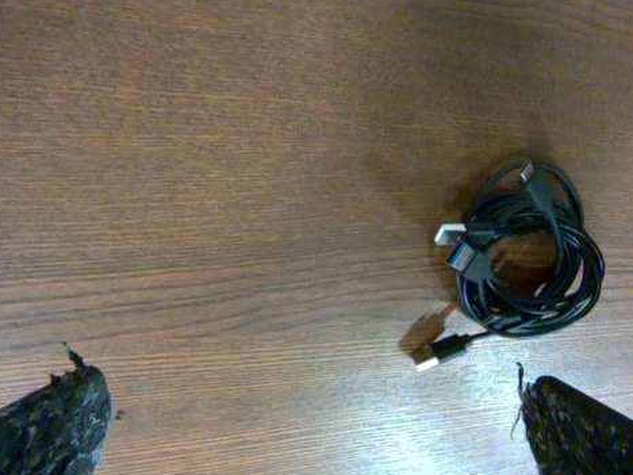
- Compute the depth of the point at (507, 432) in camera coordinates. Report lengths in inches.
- 11.1 in
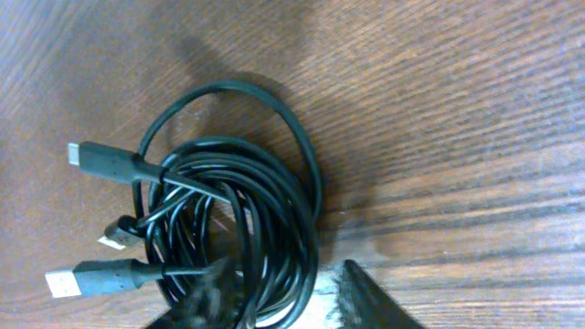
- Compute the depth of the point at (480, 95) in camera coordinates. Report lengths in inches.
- 3.1 in
